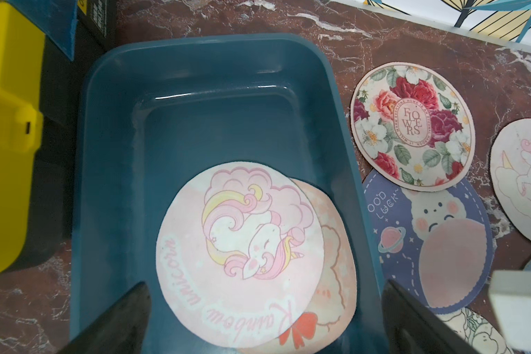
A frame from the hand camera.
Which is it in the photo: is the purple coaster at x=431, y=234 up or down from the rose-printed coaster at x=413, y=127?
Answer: Down.
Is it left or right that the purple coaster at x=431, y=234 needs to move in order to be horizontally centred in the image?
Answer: Left.
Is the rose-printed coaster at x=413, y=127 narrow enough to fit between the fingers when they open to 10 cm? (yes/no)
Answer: No.
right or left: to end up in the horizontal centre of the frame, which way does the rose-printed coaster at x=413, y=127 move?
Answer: Left.
